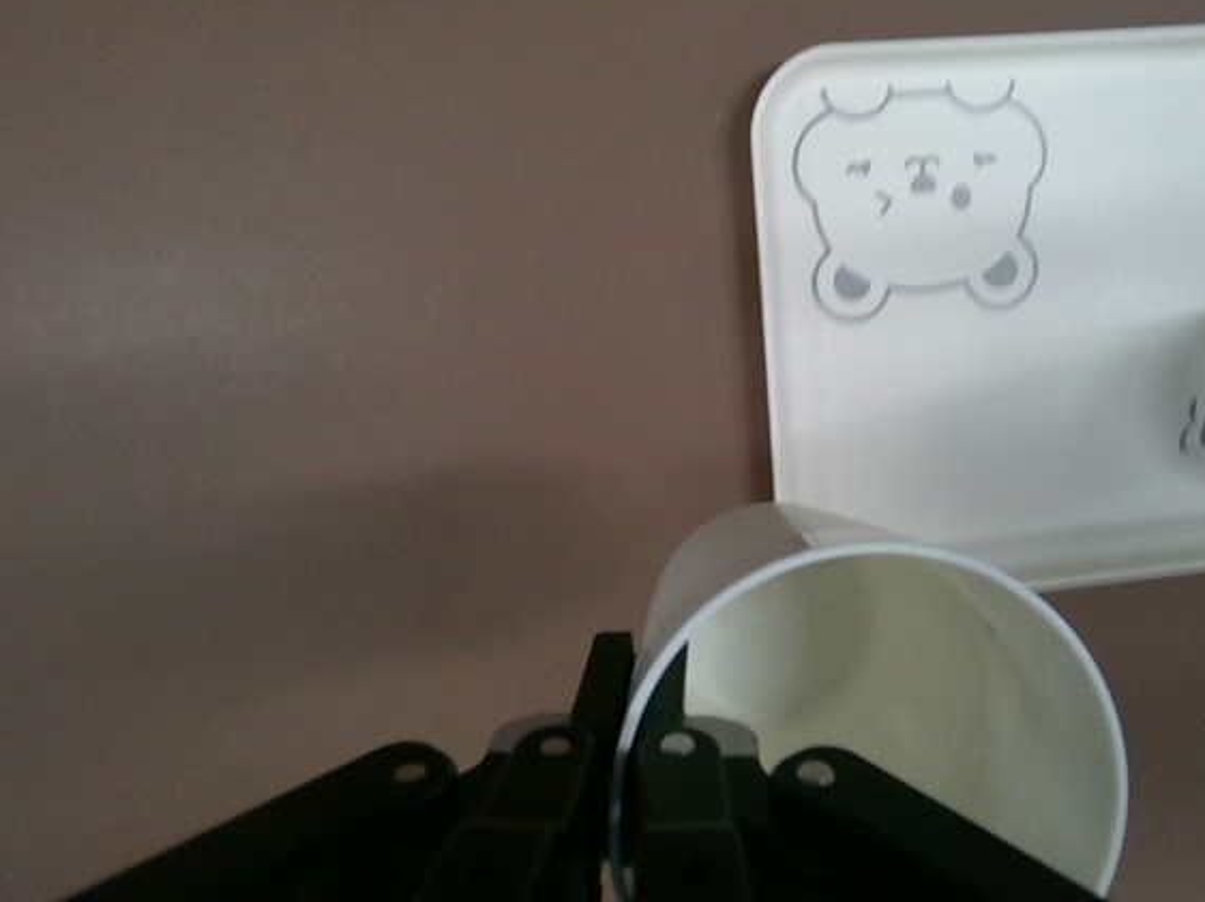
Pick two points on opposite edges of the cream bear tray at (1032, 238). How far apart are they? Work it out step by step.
Physical span ≈ 22.2 cm
Edges: (1057, 35), (1087, 580)
Span in pixels = √((1087 − 1057)² + (580 − 35)²) = 546 px
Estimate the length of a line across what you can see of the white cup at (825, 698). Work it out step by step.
Physical span ≈ 7.8 cm
Edges: (630, 699), (1108, 697)
Span in pixels = √((1108 − 630)² + (699 − 697)²) = 478 px
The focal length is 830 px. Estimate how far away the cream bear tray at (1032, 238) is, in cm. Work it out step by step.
Depth = focal length × physical span ÷ span in pixels = 830 × 22.2 ÷ 546 = 33.7 cm
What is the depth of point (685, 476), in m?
0.335
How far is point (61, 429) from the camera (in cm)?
31.0
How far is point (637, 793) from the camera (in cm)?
11.0
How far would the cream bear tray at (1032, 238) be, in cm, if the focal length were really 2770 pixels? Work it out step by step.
Depth = focal length × physical span ÷ span in pixels = 2770 × 22.2 ÷ 546 = 112.6 cm
